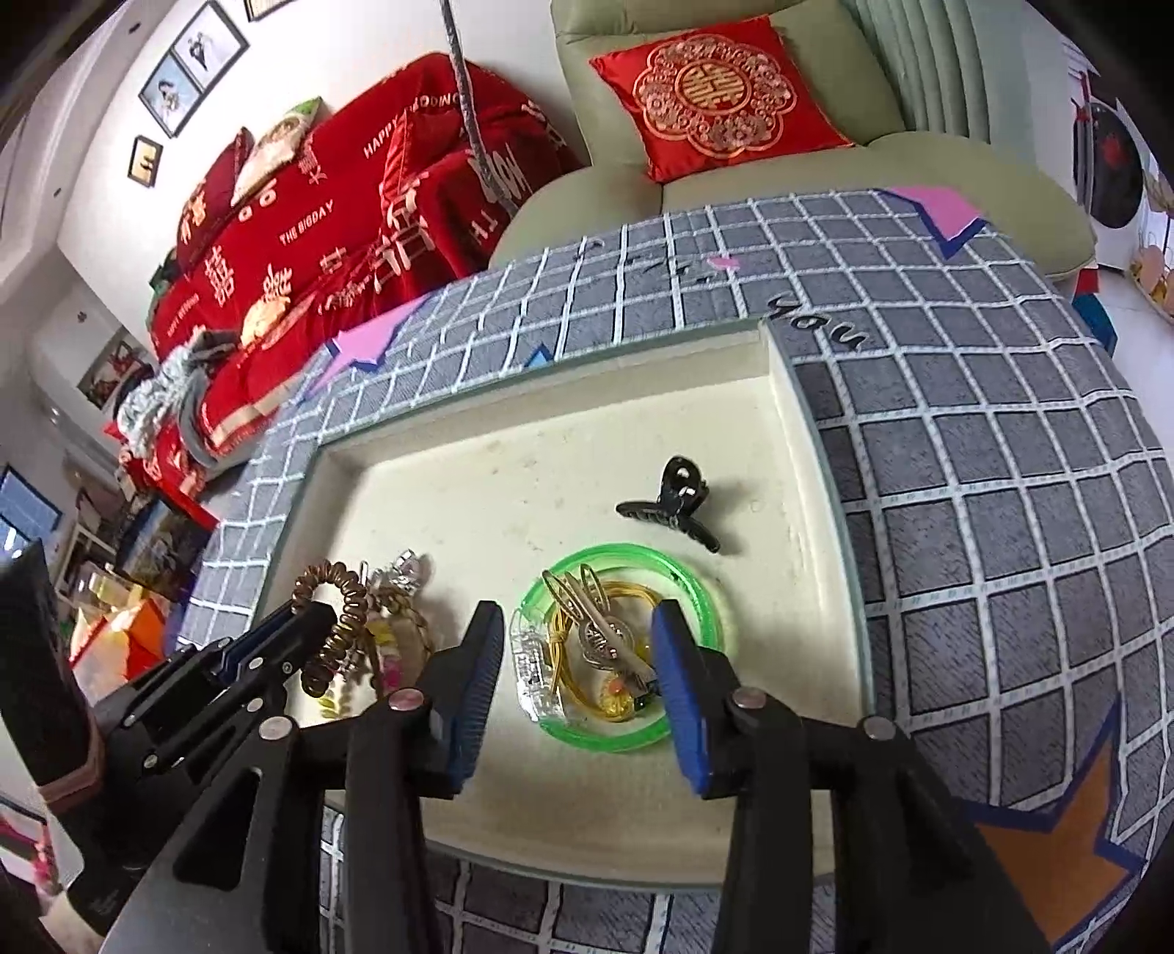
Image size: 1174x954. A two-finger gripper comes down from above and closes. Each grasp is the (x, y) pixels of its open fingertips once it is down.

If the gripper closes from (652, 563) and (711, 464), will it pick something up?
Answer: Yes

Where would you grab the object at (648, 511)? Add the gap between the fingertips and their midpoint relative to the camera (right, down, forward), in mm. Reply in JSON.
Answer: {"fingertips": [[654, 557], [703, 466]], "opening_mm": 45, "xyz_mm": [42, 3, 175]}

